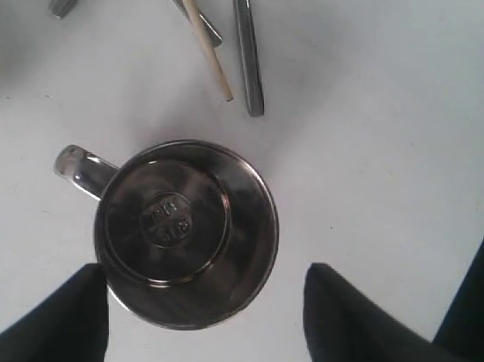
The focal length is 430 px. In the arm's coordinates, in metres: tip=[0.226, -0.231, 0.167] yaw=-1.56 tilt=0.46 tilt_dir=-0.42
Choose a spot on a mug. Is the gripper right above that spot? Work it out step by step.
Mug: pixel (187, 220)
Spot straight below the gripper: (157, 246)
Offset right in the picture ≈ 0.019 m
Offset up in the picture ≈ 0.015 m
Picture right, in the arm's axes = (cos(yaw), sin(yaw)) = (cos(-1.56), sin(-1.56)) = (0.011, -1.000)
Picture up, in the arm's axes = (-sin(yaw), cos(yaw)) = (1.000, 0.011)
Move = offset right × picture right + offset up × picture up = 0.019 × (0.011, -1.000) + 0.015 × (1.000, 0.011) = (0.015, -0.019) m
Target = tip + move = (0.226, -0.231) + (0.015, -0.019) = (0.241, -0.250) m
Length of the move = √(0.015² + (-0.019)²) = 0.024 m
Lined up (within 0.02 m)? 0.024 ≥ 0.02, so no
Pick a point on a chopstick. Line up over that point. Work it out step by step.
Chopstick: pixel (215, 66)
Spot straight below the gripper: (157, 246)
Offset right in the picture ≈ 0.037 m
Offset up in the picture ≈ 0.112 m
Picture right, in the arm's axes = (cos(yaw), sin(yaw)) = (cos(-1.56), sin(-1.56)) = (0.011, -1.000)
Picture up, in the arm's axes = (-sin(yaw), cos(yaw)) = (1.000, 0.011)
Move = offset right × picture right + offset up × picture up = 0.037 × (0.011, -1.000) + 0.112 × (1.000, 0.011) = (0.112, -0.036) m
Target = tip + move = (0.226, -0.231) + (0.112, -0.036) = (0.338, -0.267) m
Length of the move = √(0.112² + (-0.036)²) = 0.118 m
Lined up to begin with (within 0.02 m)? 0.118 ≥ 0.02, so no
